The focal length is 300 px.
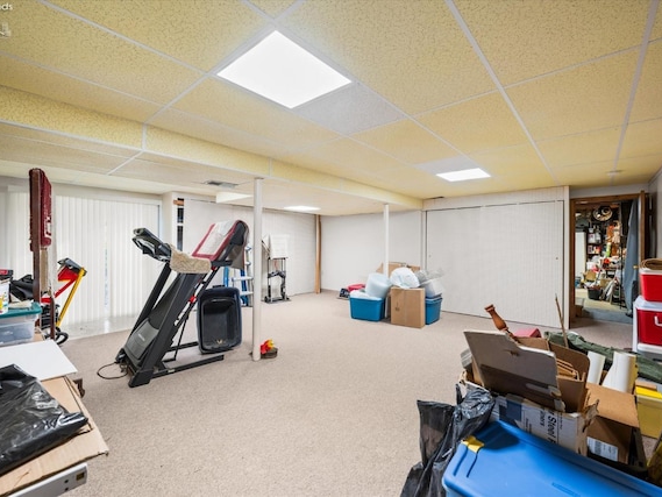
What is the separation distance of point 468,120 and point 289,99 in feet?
4.37

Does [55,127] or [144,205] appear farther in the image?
[144,205]

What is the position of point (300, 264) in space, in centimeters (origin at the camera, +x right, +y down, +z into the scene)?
(-76, 41, 781)

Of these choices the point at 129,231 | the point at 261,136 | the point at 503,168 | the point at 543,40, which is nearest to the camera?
the point at 543,40

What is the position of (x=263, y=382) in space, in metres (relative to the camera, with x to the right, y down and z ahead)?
(-0.61, 1.21, 2.78)

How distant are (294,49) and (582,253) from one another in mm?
12170

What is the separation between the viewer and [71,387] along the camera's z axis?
3.57 ft

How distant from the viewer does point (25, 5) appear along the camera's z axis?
1.25 metres

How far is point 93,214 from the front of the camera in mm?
4974

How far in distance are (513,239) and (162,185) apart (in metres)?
5.85

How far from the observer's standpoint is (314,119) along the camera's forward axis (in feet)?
7.65

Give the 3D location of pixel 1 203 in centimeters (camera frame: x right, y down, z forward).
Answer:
(-437, -61, 419)

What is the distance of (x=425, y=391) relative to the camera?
2.58m

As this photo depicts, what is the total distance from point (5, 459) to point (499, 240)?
19.3 feet

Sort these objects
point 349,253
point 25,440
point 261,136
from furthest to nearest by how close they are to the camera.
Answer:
point 349,253 → point 261,136 → point 25,440

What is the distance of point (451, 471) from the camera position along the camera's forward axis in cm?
96

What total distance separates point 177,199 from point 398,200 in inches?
158

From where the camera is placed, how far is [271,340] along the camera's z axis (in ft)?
12.4

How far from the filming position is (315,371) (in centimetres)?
301

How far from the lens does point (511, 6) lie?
118 cm

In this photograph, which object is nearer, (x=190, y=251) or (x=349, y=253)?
(x=190, y=251)

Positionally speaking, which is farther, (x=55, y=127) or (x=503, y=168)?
(x=503, y=168)

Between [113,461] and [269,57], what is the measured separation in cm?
240
